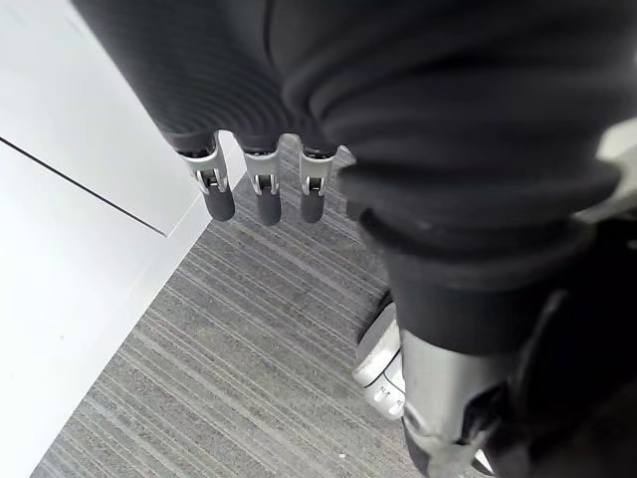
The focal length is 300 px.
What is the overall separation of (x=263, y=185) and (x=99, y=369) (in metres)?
0.701

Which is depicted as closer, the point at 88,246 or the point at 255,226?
the point at 88,246

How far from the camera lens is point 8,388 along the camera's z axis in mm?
466

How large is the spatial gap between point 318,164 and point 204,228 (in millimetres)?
606

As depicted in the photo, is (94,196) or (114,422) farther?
(114,422)

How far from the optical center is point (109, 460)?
60.5 centimetres

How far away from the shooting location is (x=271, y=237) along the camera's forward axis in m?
0.697

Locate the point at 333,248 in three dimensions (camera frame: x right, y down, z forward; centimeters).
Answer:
(1.4, 0.3, 68.7)

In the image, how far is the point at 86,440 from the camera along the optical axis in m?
0.614

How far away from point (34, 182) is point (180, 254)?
353 millimetres

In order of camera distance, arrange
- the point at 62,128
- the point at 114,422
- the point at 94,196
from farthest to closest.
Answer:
the point at 114,422
the point at 94,196
the point at 62,128

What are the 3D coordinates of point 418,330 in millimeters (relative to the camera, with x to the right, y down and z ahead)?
(23, 21, 76)

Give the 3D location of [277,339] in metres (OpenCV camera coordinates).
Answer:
(-0.110, 0.198, 0.651)

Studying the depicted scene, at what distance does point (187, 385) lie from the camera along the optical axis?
0.635 meters

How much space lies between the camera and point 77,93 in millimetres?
321

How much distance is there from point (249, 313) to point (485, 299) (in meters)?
0.649

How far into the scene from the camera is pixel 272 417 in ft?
2.028

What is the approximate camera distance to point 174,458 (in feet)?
1.985

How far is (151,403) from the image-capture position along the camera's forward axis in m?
0.628

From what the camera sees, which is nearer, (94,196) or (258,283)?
(94,196)

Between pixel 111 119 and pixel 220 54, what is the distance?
41.2 centimetres

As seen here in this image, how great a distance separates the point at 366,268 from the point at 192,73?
2.049ft

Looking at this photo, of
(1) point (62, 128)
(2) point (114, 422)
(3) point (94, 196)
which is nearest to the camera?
(1) point (62, 128)
